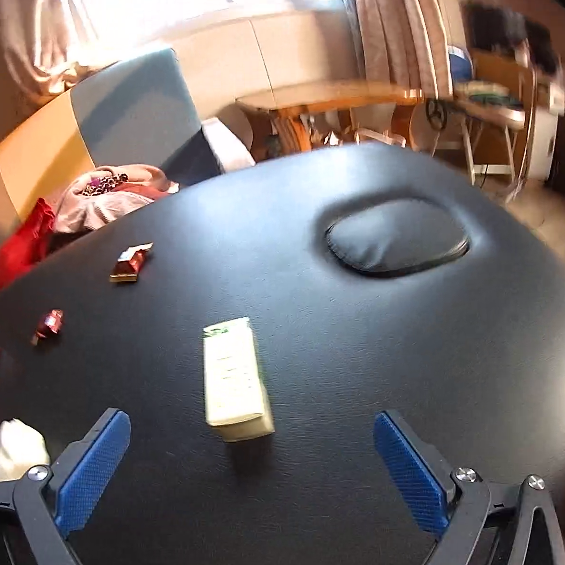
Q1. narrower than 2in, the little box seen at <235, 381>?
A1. Yes

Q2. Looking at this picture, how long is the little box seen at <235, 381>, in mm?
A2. 77mm.

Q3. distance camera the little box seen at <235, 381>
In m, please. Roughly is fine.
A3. Its depth is about 0.17m.

